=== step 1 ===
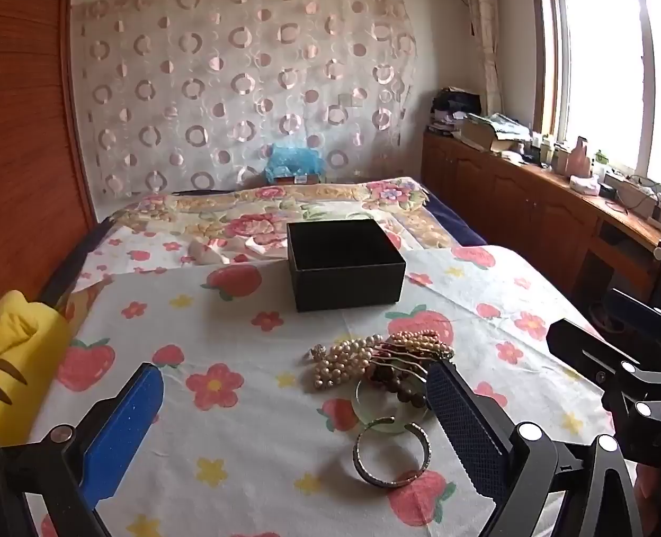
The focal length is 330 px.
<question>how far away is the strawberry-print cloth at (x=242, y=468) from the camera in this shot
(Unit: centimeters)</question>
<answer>20.7 centimeters</answer>
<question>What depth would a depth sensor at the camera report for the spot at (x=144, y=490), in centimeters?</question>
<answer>17.3 centimeters</answer>
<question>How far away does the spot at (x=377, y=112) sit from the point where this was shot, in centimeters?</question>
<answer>204.4 centimeters</answer>
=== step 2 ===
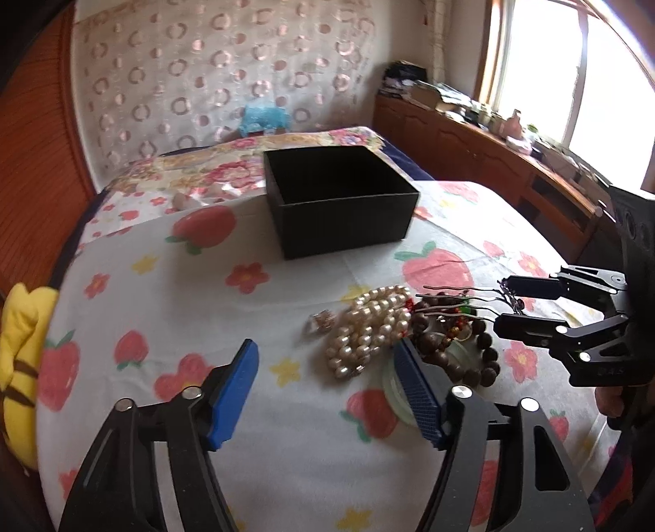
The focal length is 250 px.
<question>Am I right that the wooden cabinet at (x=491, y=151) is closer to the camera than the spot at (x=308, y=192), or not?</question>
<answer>No</answer>
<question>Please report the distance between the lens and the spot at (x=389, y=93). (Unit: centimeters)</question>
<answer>166.5 centimeters</answer>
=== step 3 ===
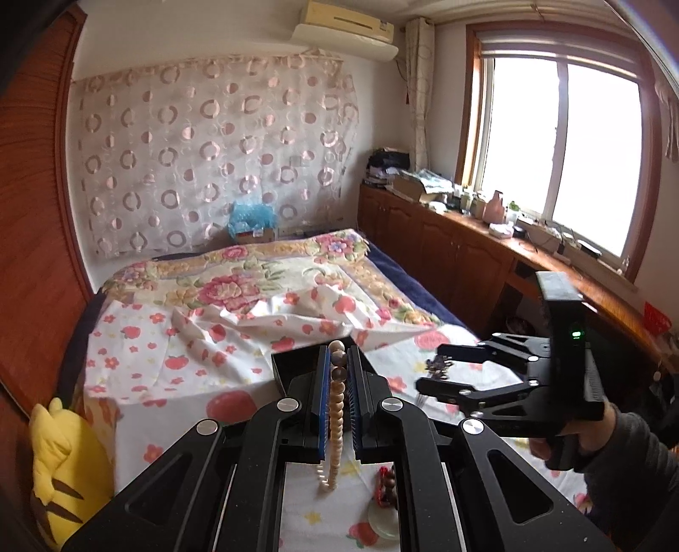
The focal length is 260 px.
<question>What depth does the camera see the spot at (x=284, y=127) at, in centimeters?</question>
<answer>167.3 centimeters</answer>
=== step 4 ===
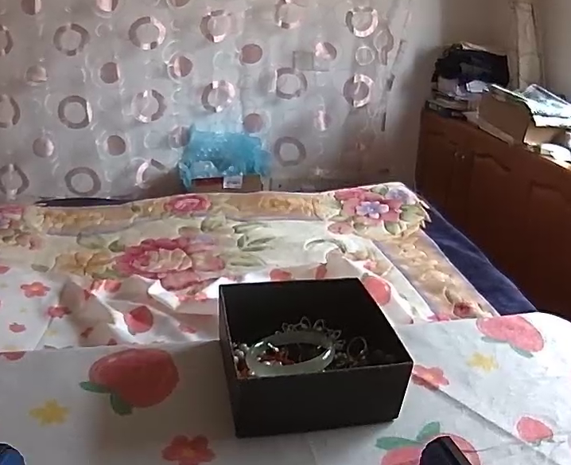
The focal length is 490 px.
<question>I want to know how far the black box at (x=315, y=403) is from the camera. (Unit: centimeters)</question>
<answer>32.2 centimeters</answer>
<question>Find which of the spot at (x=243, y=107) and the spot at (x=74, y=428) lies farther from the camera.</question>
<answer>The spot at (x=243, y=107)</answer>
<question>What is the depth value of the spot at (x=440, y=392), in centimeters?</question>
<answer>38.1 centimeters</answer>
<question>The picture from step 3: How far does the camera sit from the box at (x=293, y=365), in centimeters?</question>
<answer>37.3 centimeters</answer>
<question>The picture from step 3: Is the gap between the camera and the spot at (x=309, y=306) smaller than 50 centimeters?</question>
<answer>No</answer>
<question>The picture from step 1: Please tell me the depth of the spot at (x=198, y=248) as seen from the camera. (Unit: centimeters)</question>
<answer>100.0 centimeters</answer>
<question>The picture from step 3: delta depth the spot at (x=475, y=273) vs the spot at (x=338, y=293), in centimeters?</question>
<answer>49.5 centimeters</answer>
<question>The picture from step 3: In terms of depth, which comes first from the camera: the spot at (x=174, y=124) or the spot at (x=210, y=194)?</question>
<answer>The spot at (x=174, y=124)</answer>
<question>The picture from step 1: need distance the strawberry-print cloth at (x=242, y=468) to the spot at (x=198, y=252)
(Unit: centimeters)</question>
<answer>88.5 centimeters</answer>
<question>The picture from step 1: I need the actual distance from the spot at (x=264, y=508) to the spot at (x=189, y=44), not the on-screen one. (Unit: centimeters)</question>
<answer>221.8 centimeters</answer>
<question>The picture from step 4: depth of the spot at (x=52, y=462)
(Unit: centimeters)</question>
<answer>28.1 centimeters</answer>
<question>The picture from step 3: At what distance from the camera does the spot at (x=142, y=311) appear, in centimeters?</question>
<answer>81.0 centimeters</answer>
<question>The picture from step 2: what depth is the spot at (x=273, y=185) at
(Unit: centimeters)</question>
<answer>20.5 centimeters</answer>
